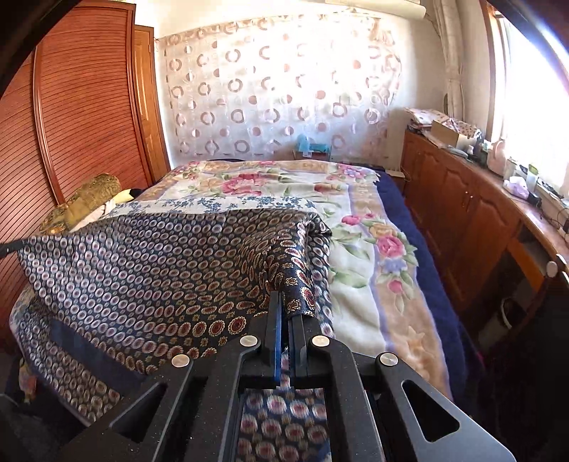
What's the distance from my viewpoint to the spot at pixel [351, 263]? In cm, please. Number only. 70.7
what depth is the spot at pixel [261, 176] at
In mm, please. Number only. 1321
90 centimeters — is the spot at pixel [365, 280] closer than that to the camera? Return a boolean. true
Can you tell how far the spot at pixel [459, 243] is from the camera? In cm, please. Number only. 100.9
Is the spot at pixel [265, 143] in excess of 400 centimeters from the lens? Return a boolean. false
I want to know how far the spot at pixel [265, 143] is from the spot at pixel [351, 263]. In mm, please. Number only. 1754
